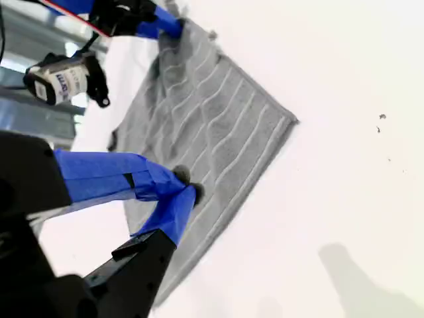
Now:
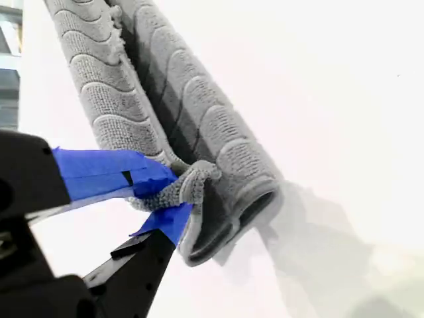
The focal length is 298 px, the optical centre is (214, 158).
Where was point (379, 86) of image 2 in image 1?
[299, 184]
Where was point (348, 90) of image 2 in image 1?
[285, 182]
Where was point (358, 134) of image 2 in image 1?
[286, 207]
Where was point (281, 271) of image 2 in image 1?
[234, 289]
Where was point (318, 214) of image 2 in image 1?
[261, 253]
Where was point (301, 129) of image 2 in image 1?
[260, 198]
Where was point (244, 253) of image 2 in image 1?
[215, 274]
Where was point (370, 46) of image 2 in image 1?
[298, 162]
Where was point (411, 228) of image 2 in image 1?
[304, 268]
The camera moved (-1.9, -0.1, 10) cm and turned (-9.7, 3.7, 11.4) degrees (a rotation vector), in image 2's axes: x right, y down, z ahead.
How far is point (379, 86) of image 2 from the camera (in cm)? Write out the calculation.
Match in image 1: (299, 184)
Lens distortion: small
Corrected for the turn = (299, 184) rotated by (9.7, -3.7, -11.4) degrees = (277, 118)
Shift in x = 277 - 379 = -102 px
Pixels from centre = 277 - 214 = 63 px
Depth = (focal length * move right - pixels from centre * move ahead) / shift = (298 * (-1.9) - 63 * 10) / (-102) = (-566.2 - 630) / (-102) = -1196.2 / (-102) = 11.7 cm
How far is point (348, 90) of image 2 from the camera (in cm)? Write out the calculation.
Match in image 1: (285, 182)
Lens distortion: small
Corrected for the turn = (285, 182) rotated by (9.7, -3.7, -11.4) degrees = (264, 119)
Shift in x = 264 - 348 = -84 px
Pixels from centre = 264 - 214 = 50 px
Depth = (focal length * move right - pixels from centre * move ahead) / shift = (298 * (-1.9) - 50 * 10) / (-84) = (-566.2 - 500) / (-84) = -1066.2 / (-84) = 12.7 cm
